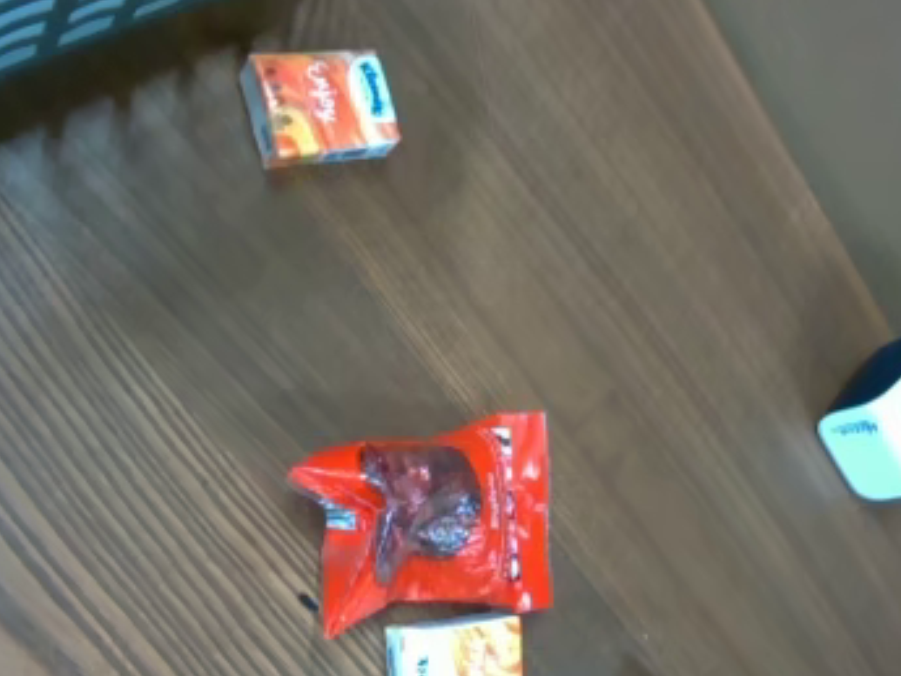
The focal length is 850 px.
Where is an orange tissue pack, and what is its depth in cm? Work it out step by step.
Location: (317, 92)
Endpoints: (248, 111), (389, 99)
Size in the image = sqrt((389 - 248)^2 + (111 - 99)^2) = 142 px
Physical size ≈ 7.5 cm
Distance = focal length * physical size / size in the image = 850 * 7.5 / 142 = 44.9 cm
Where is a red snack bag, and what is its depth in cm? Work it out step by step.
Location: (437, 505)
Endpoints: (417, 443), (437, 601)
Size in the image = sqrt((437 - 417)^2 + (601 - 443)^2) = 159 px
Physical size ≈ 8.4 cm
Distance = focal length * physical size / size in the image = 850 * 8.4 / 159 = 44.9 cm
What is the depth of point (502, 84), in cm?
53.3
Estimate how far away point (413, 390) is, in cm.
47.9
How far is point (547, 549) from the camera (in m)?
0.516
